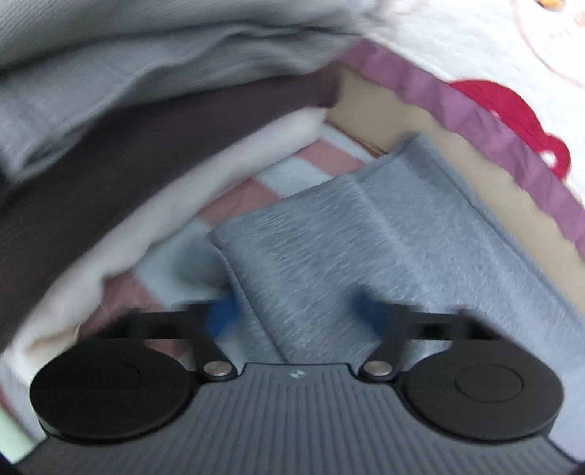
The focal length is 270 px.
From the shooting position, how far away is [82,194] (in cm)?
11.3

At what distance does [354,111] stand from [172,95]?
27.0cm

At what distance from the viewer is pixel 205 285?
0.176m

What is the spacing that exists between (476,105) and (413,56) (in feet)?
0.320

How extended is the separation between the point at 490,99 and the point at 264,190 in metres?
0.292

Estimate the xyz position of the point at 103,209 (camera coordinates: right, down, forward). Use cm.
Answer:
(-11.0, -1.6, 12.9)

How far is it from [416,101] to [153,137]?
30.3 cm

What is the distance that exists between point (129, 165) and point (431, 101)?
0.330 m

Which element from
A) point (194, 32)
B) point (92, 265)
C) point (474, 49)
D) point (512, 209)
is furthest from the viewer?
point (512, 209)

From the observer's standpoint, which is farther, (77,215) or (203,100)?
(203,100)

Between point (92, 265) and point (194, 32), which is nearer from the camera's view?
point (194, 32)

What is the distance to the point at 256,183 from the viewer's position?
248mm

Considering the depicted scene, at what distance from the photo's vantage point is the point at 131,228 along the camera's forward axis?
0.160 m

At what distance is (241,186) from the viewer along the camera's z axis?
242 millimetres

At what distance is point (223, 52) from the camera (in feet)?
0.438

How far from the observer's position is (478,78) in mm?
228

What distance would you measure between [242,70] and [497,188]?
1.084 ft

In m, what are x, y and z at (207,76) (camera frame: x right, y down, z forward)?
(-0.053, -0.098, 0.140)

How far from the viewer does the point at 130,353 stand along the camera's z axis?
60 mm

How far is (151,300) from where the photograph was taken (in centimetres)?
16.0

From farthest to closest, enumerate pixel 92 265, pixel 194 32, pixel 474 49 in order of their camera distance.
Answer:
pixel 474 49 > pixel 92 265 > pixel 194 32

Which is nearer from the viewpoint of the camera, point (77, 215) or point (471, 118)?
point (77, 215)

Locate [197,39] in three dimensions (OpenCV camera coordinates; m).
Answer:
(-0.052, -0.106, 0.111)
